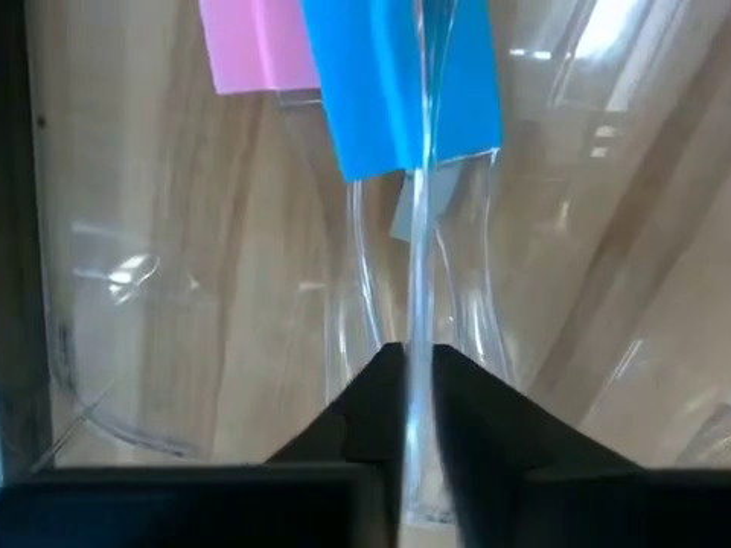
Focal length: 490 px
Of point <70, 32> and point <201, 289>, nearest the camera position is point <70, 32>.
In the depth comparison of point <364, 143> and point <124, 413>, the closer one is point <364, 143>.
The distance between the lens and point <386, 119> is 3.3 in.
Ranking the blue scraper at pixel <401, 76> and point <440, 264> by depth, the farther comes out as point <440, 264>.
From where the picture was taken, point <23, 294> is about 5.1 in away.
